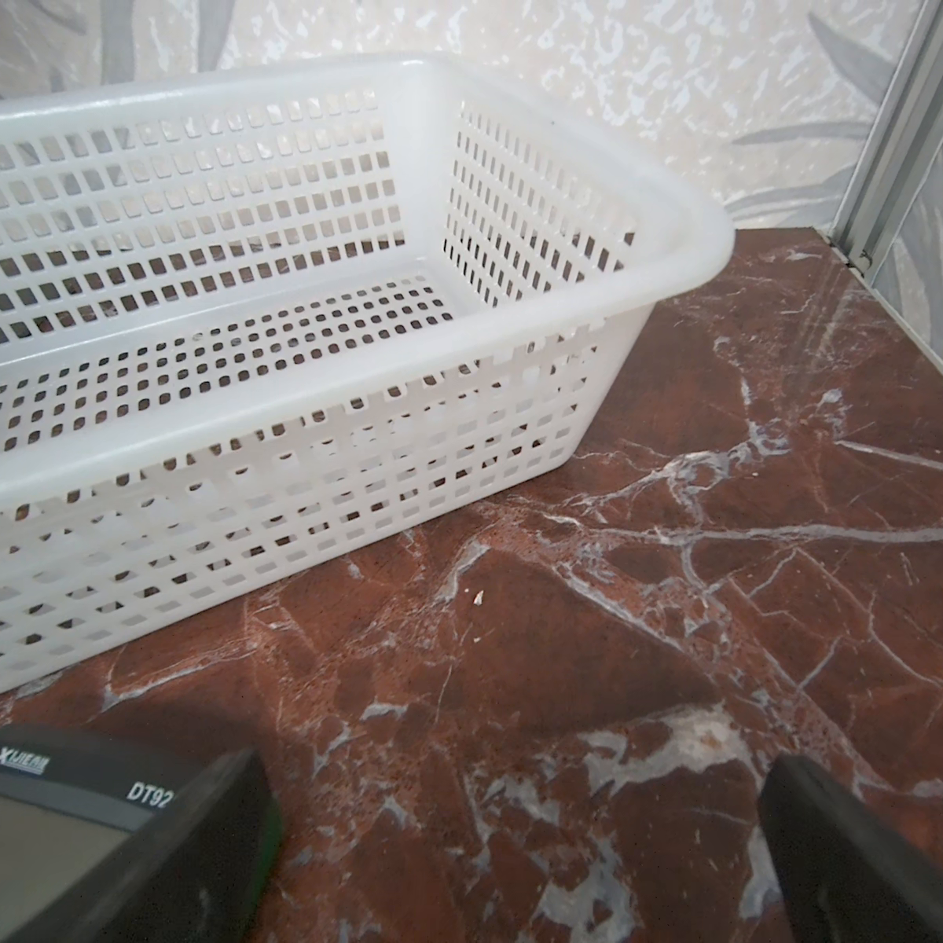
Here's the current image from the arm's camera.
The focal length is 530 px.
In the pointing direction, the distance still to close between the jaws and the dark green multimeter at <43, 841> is 0.6 inches.
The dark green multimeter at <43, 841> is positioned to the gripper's left.
